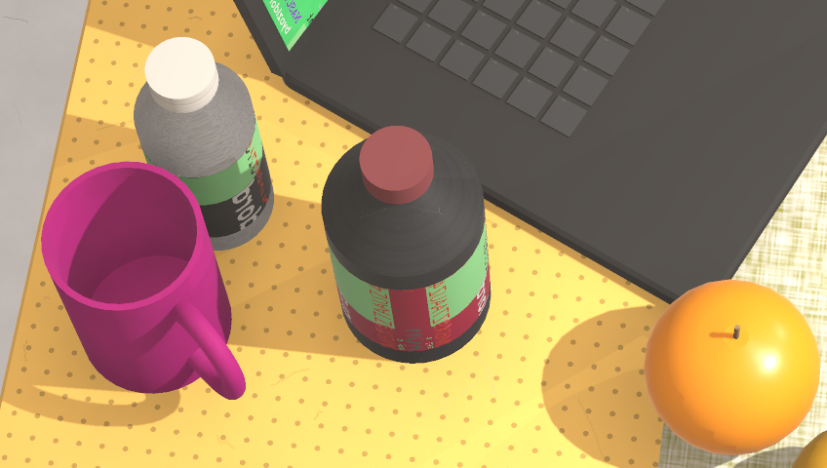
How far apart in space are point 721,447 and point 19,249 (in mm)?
896

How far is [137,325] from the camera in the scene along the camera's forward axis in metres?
1.112

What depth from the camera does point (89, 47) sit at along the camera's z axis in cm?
126.2

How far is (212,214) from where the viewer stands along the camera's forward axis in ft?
3.856

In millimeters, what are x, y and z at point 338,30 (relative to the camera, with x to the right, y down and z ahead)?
(-36, -97, 1243)

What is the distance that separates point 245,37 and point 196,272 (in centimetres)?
18.7

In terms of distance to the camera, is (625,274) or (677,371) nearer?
(677,371)

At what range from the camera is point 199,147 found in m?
1.124

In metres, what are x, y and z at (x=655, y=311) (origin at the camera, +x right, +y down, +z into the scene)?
(0.111, 0.035, 1.186)

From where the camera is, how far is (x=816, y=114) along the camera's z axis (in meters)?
1.209

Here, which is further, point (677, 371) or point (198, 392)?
point (198, 392)

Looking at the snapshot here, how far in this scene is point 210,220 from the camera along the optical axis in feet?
3.877

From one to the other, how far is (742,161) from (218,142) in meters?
0.248

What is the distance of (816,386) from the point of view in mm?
1122

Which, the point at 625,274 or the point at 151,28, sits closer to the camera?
the point at 625,274

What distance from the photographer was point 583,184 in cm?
120.1

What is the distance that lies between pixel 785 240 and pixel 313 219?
21.9 cm
